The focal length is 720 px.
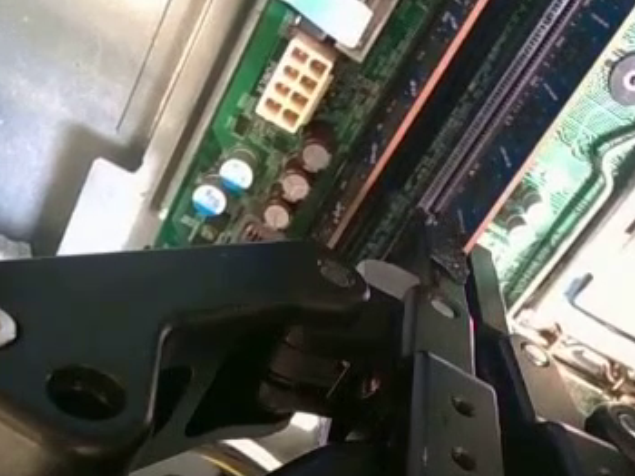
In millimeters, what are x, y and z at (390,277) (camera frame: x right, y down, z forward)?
(13, 7, 128)

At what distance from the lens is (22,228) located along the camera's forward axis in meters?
0.217

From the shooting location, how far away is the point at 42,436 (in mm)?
66

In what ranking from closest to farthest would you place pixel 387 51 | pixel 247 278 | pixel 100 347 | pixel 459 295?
pixel 100 347
pixel 247 278
pixel 459 295
pixel 387 51

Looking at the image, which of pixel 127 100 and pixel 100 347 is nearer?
pixel 100 347

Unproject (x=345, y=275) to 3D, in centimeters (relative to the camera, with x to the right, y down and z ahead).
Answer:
(0.5, 0.6, 11.5)

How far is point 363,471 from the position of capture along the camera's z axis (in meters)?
0.082

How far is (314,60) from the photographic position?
0.162 meters

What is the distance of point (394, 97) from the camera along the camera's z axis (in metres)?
0.161

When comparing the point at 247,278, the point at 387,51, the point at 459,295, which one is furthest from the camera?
the point at 387,51

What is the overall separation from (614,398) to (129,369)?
0.551 ft

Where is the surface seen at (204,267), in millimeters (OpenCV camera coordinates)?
(-15, 4, 99)

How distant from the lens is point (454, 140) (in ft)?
0.553

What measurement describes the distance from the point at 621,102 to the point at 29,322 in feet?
0.462

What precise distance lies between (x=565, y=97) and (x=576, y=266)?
0.047 meters

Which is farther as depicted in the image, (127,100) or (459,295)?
(127,100)

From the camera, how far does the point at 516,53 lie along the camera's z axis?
0.157 metres

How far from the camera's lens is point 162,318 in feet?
0.283

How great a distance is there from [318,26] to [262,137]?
0.030 m

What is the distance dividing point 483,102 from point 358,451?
0.102 m

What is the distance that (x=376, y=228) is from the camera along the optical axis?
18.0 cm

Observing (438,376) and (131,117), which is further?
(131,117)

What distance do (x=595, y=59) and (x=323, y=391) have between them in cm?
9.7
